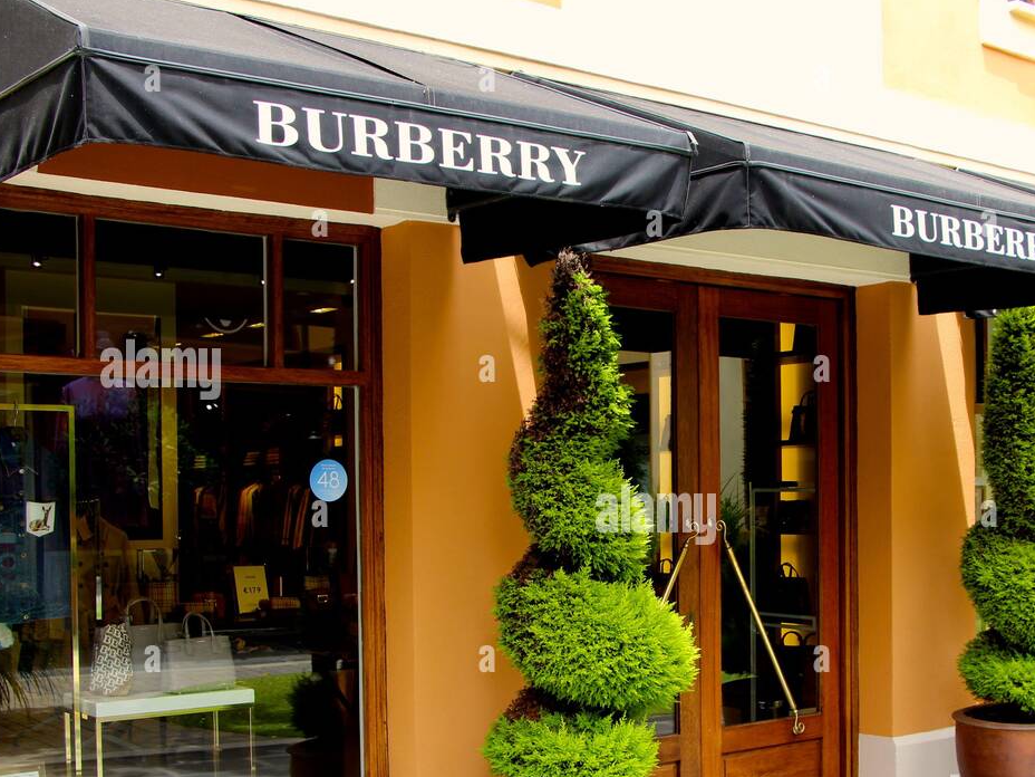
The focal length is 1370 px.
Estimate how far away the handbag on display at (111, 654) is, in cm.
530.5
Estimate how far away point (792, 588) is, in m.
7.477
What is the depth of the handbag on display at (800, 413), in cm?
752.0
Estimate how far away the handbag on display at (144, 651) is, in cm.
540.2
